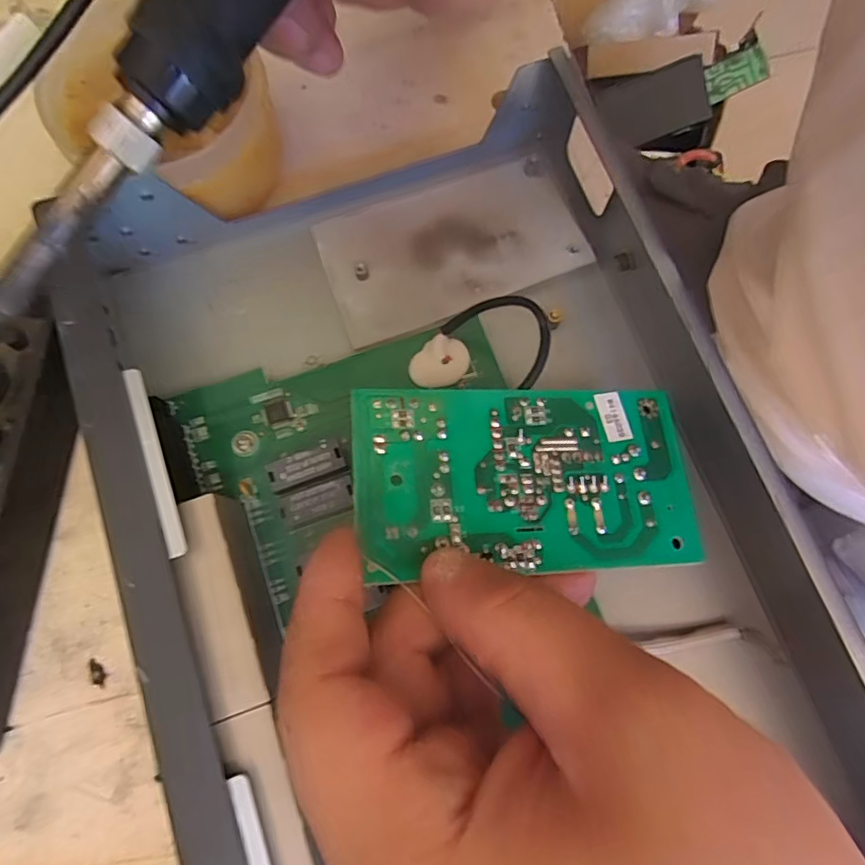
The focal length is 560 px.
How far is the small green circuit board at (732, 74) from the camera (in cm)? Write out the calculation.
Edges: (705, 88), (767, 58)
Real size ≈ 10.2 cm
Apparent size = √((767 − 705)² + (88 − 58)²) = 69 px
Depth = focal length × real size / apparent size = 560 × 10.2 / 69 = 82.8 cm
